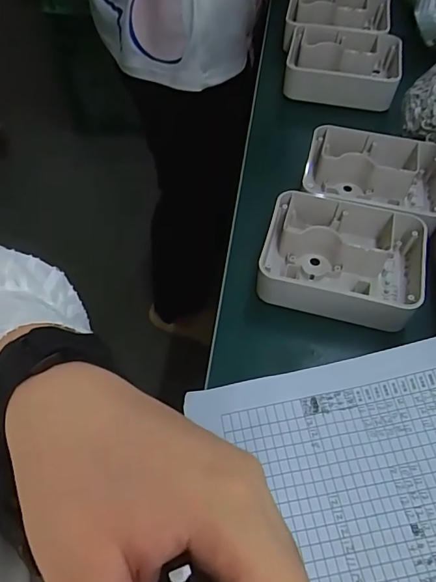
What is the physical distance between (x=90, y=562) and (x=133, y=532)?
0.052ft

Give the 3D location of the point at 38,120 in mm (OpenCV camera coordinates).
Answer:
(-641, -611, 1669)

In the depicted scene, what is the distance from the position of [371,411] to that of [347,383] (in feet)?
0.073

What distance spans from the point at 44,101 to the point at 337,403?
169.4 centimetres

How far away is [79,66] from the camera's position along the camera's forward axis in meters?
1.562

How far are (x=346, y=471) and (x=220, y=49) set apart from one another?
519 millimetres

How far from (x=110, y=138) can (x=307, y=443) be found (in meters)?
1.617

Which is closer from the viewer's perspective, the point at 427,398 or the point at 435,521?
the point at 435,521

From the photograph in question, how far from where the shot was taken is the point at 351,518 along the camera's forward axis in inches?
10.39

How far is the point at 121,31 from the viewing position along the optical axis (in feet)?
1.999

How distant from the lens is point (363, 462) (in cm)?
28.0

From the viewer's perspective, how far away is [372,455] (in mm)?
282

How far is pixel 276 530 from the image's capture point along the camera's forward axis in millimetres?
155

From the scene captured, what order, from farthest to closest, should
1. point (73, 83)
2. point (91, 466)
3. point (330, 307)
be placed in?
point (73, 83) > point (330, 307) > point (91, 466)

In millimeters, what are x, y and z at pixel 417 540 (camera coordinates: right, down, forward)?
(110, 137, 257)

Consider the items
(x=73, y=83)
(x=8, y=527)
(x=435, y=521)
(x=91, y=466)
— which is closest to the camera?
(x=91, y=466)

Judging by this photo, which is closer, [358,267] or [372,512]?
[372,512]

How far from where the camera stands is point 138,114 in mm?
1618

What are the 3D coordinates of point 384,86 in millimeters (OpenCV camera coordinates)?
(187, -228, 522)

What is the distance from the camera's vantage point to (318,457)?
28.3cm

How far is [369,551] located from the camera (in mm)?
255

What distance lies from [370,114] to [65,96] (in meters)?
1.400

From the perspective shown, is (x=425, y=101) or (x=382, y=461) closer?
(x=382, y=461)
